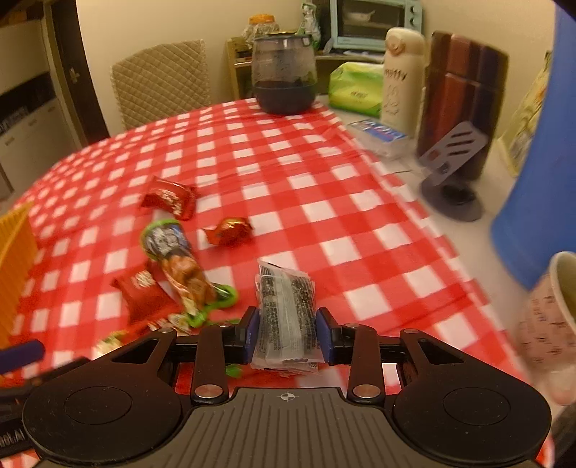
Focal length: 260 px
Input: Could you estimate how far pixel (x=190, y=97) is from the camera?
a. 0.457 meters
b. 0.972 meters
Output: b
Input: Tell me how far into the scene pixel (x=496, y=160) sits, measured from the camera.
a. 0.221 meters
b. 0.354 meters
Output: b
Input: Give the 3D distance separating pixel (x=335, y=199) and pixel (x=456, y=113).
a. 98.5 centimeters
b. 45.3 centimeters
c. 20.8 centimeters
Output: c
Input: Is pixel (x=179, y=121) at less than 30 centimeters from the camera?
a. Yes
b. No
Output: b
